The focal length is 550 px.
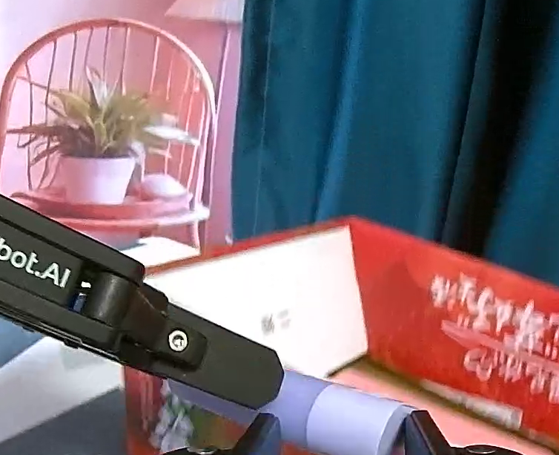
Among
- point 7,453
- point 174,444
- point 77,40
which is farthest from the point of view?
point 77,40

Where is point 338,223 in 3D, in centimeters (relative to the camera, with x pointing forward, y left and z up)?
(46.1, -4.9, 0.3)

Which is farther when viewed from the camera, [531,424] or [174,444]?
[531,424]

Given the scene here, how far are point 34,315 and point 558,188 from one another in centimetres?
44.7

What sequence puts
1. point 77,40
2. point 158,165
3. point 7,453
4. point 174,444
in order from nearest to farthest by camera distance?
point 174,444, point 7,453, point 77,40, point 158,165

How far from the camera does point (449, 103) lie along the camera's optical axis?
0.471m

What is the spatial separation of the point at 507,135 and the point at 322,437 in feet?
1.373

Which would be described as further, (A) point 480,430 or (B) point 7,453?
(A) point 480,430

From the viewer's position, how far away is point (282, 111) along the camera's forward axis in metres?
0.576

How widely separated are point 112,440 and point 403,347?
24.2 cm

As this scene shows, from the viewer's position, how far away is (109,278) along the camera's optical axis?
11.0cm

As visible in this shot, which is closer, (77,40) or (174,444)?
(174,444)

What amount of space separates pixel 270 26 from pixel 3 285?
0.492 metres

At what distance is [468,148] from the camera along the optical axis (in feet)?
1.635

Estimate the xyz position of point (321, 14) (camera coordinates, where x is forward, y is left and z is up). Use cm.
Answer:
(51.0, -3.6, 20.7)

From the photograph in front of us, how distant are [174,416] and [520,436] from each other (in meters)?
0.261

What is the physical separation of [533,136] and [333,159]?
19.3 centimetres

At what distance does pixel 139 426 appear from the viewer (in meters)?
0.322

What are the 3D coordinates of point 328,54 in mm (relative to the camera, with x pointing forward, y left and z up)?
(522, -45, 169)

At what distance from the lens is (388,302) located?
0.449m

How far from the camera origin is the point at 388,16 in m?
0.457

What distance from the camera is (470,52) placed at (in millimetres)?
450

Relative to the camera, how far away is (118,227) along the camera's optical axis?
102.8cm
